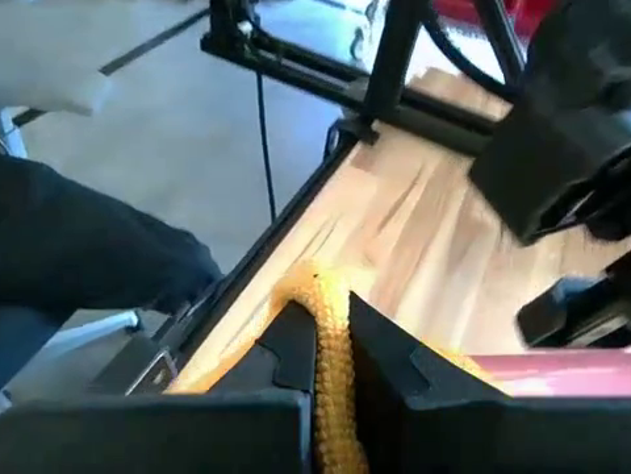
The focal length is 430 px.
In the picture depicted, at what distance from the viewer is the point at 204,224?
3.927 feet

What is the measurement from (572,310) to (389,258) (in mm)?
248

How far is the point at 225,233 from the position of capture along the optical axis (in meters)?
1.187

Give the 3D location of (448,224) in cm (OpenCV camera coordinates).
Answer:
(13.8, -1.3, 44.8)

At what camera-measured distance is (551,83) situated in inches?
4.36

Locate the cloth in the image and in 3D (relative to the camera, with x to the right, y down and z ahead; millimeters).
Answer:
(329, 335), at (3, 19, 83)

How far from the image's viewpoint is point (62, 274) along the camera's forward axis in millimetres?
364

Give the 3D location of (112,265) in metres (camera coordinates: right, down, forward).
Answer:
(-0.184, 0.026, 0.372)

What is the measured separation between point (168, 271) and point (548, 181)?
1.074 ft

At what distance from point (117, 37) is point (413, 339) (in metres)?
2.061

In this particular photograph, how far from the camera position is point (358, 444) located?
76mm

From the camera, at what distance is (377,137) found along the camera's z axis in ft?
1.703

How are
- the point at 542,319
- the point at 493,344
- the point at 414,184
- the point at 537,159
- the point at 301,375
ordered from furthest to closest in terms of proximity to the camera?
the point at 414,184
the point at 493,344
the point at 542,319
the point at 537,159
the point at 301,375

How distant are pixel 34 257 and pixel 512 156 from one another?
15.21 inches

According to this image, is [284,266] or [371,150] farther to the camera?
[371,150]

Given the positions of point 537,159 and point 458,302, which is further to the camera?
point 458,302

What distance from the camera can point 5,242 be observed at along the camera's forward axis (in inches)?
14.08

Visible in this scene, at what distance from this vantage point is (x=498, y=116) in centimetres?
54.9
